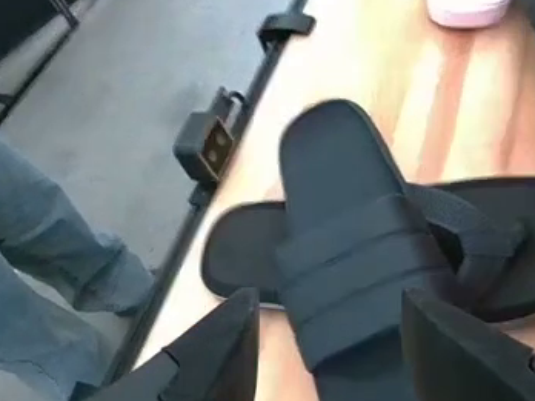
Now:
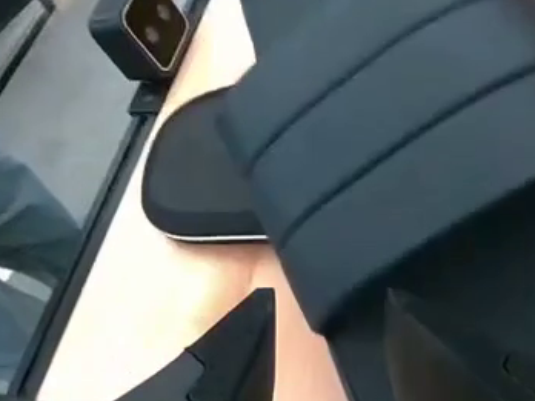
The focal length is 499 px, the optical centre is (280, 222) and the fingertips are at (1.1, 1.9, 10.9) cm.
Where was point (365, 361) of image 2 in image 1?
[339, 390]
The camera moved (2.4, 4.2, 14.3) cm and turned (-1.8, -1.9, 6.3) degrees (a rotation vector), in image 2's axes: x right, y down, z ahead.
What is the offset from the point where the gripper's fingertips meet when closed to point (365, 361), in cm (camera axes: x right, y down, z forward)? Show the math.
Same point in image 1: (339, 390)
Lens distortion: small
With the camera's turn undone = (339, 390) rotated by (1.8, 1.9, -6.3) degrees = (372, 365)
Parallax in x = 372 - 365 = 7 px, too small to triangulate
Depth by eye ≈ 11.9 cm
Right of the camera = (x - centre x) × depth / focal length = (365 - 280) × 11.9 / 499 = 2.0 cm
Down from the camera = (y - centre y) × depth / focal length = (361 - 222) × 11.9 / 499 = 3.3 cm
Offset = (right, down, depth) - fingertips = (2.0, 3.3, 11.9) - (1.1, 1.9, 10.9) = (0.9, 1.4, 1.0) cm
Between the fingers? maybe
